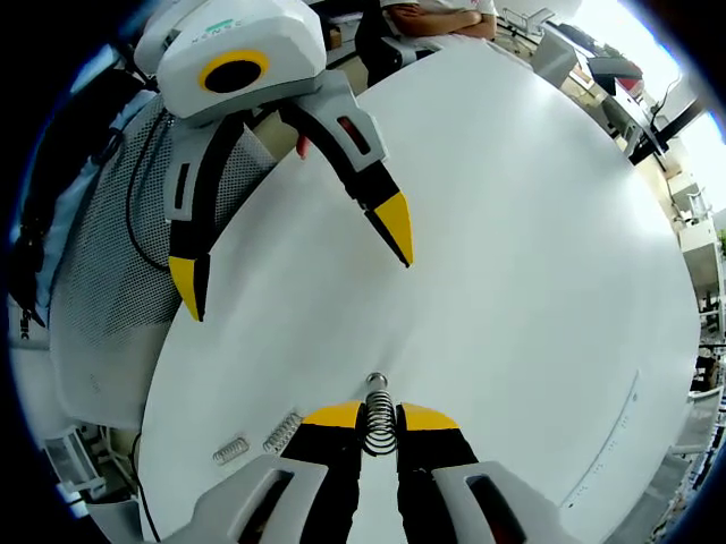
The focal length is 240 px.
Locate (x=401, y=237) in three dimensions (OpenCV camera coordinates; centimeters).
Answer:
(1.6, -3.1, 14.1)

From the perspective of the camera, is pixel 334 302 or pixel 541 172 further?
pixel 541 172

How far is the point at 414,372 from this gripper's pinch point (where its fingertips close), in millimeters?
73

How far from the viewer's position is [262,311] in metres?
0.20

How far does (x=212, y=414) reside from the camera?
18.4cm

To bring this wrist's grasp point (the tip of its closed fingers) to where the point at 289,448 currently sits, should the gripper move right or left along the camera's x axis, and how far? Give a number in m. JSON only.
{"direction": "left", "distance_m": 0.031}

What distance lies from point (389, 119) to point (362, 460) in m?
0.36

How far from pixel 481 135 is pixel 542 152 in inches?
3.85

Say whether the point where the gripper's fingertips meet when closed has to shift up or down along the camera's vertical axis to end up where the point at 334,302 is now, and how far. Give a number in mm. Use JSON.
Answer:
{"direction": "up", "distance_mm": 51}

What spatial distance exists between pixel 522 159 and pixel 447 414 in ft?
0.97

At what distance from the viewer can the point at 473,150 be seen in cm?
22.2

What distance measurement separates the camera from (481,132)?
8.93 inches

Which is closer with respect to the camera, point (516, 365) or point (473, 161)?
point (516, 365)

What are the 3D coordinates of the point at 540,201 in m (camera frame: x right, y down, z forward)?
(0.191, -0.101, 0.214)

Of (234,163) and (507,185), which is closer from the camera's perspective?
(234,163)

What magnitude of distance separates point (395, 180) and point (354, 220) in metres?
0.06

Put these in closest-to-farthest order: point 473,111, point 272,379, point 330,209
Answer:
point 272,379 → point 330,209 → point 473,111

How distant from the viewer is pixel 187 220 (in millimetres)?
98

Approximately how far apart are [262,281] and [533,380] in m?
0.28

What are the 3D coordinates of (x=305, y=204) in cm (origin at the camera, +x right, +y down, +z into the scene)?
(-6.5, -8.0, 21.2)

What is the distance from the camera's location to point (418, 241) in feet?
0.68

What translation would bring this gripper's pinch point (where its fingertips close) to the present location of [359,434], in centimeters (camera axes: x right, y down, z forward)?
(-1.0, -0.7, -4.7)

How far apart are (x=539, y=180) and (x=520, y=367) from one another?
0.22m

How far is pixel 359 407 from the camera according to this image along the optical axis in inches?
3.66

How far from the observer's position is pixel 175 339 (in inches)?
7.62

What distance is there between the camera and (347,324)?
19.7 centimetres

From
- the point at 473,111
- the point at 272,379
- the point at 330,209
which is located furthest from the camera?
the point at 473,111
